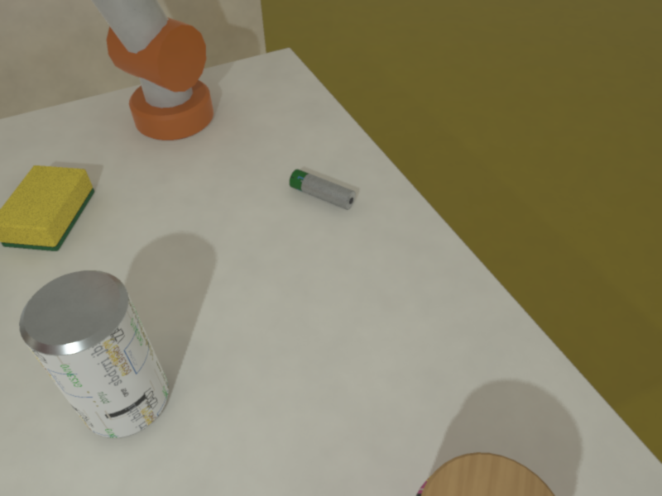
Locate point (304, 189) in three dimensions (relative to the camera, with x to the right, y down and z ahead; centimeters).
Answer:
(-2.8, -6.1, 59.3)

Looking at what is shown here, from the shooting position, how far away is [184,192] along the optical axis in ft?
2.000

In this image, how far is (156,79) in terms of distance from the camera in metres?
0.612

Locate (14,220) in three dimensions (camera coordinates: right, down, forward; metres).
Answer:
(-0.300, -0.026, 0.537)

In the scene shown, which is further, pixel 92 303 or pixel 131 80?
pixel 131 80

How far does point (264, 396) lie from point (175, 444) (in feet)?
0.242

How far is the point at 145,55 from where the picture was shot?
59.8 cm

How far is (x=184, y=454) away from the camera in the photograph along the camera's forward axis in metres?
0.413

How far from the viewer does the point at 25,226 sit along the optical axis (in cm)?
53.2

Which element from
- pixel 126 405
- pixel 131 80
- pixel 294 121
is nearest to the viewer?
pixel 126 405

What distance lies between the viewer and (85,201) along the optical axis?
594mm

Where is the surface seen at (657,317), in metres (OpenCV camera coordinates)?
(0.815, 0.175, 1.412)

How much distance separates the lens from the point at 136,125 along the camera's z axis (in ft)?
2.222

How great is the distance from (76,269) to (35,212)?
0.069 metres

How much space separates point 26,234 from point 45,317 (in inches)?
8.99

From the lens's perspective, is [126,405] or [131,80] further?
[131,80]

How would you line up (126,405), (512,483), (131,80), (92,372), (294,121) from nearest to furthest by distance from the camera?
(512,483), (92,372), (126,405), (294,121), (131,80)

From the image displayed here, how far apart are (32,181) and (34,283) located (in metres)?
0.116

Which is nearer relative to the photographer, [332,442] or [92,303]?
[92,303]

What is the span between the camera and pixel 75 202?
22.64 inches

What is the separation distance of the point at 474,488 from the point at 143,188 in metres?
0.467

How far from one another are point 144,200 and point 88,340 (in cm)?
28.9

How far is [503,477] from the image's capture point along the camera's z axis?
294 mm
